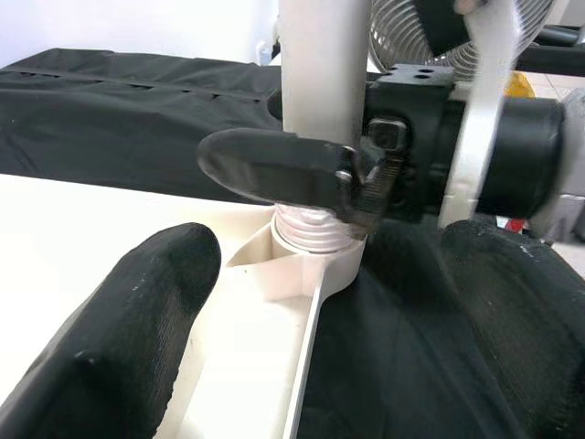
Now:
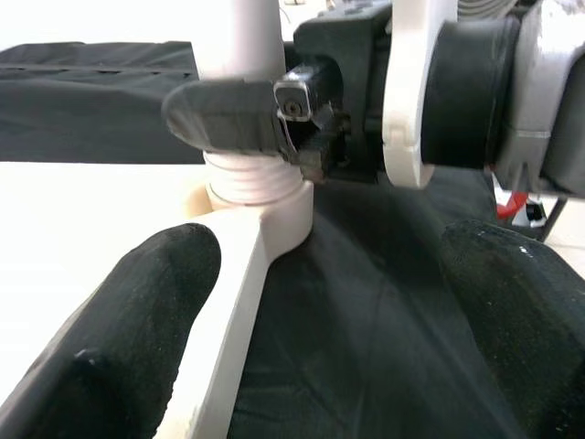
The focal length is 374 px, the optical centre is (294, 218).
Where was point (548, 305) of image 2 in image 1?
on the gripper
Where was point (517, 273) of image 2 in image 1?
on the gripper
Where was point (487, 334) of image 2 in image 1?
on the gripper
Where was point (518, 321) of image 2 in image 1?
on the gripper
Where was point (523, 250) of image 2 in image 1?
on the gripper
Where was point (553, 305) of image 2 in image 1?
on the gripper
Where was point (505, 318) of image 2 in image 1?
on the gripper
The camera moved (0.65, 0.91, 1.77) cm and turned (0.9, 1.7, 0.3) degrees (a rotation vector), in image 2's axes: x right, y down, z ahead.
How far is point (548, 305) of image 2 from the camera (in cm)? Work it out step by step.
In image 1: it moves with the camera, so can't triangulate
Depth ≈ 6.2 cm
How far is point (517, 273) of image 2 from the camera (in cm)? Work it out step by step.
In image 1: it moves with the camera, so can't triangulate
Depth ≈ 7.0 cm
